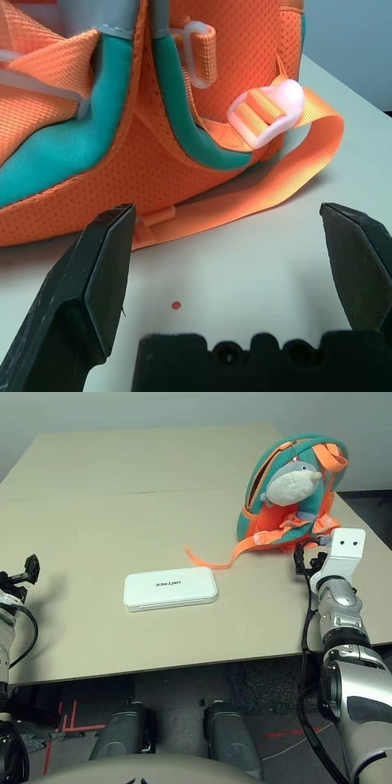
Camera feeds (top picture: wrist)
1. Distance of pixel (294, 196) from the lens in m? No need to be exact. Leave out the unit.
0.23
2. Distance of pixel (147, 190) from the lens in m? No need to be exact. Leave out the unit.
0.19
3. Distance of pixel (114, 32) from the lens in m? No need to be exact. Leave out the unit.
0.11
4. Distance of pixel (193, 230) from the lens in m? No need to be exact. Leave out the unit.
0.20
